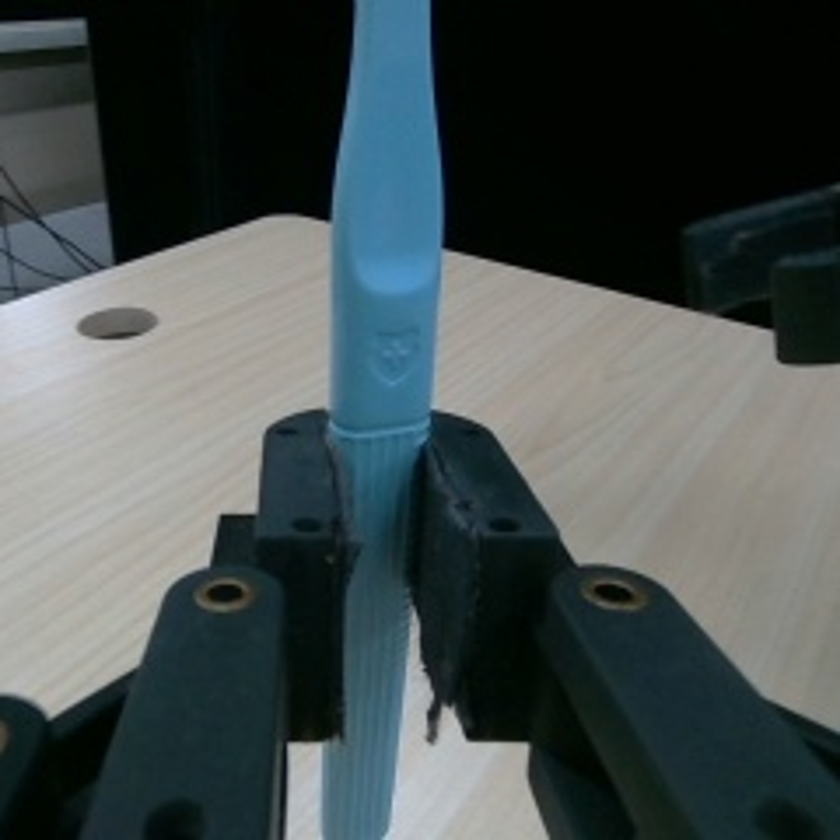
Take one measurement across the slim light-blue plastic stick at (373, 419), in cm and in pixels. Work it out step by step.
Physical size ≈ 1.0 cm
Endpoints: (333, 419), (428, 420)
Size in the image = √((428 − 333)² + (420 − 419)²) = 95 px
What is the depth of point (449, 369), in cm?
41.6
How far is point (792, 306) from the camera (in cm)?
15.5
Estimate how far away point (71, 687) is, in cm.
23.5
